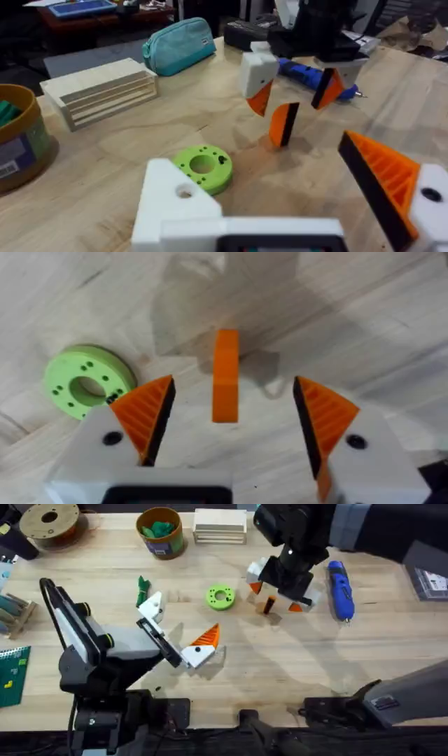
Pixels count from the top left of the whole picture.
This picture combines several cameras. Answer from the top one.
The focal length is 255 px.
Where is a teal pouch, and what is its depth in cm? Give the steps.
Position in the image: (178, 42)
Endpoints: (167, 26), (188, 66)
Apparent size = √((188 − 167)² + (66 − 26)²) = 45 px
Physical size ≈ 10.6 cm
Depth = focal length × physical size ÷ apparent size = 255 × 10.6 ÷ 45 = 60.1 cm
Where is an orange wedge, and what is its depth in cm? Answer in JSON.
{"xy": [381, 174], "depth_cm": 13.2}
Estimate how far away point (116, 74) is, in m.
0.509
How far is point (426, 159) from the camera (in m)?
0.426
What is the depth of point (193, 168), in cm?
37.8
